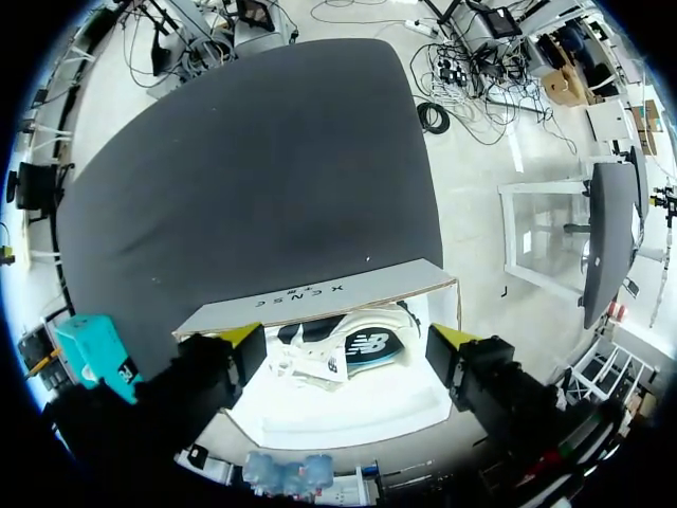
<question>For the log: distance between the point at (330, 220) and the white shoebox near (317, 300)? (in m) Format: JSON</question>
<answer>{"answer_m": 0.112}</answer>
<question>Need the farther of the point at (470, 300) and the white shoebox near (317, 300) from the camera. Format: JSON</question>
<answer>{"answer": "point at (470, 300)"}</answer>
<question>In the actual world, the point at (490, 302) is how far from the point at (191, 296)? (in m) Format: JSON</question>
<answer>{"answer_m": 1.567}</answer>
